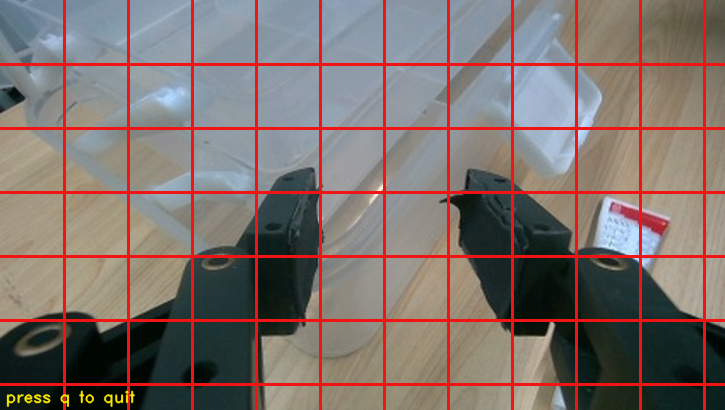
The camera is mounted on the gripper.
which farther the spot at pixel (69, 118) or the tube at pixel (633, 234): The spot at pixel (69, 118)
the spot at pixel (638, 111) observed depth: 27.7 centimeters
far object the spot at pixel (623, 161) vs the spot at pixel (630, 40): The spot at pixel (630, 40)
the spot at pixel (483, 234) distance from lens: 9.3 centimeters
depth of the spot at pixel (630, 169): 24.3 centimeters
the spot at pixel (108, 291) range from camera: 22.4 centimeters
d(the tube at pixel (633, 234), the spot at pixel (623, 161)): 7.1 centimeters
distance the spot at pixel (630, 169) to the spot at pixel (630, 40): 17.0 centimeters
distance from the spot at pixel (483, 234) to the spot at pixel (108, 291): 23.1 centimeters
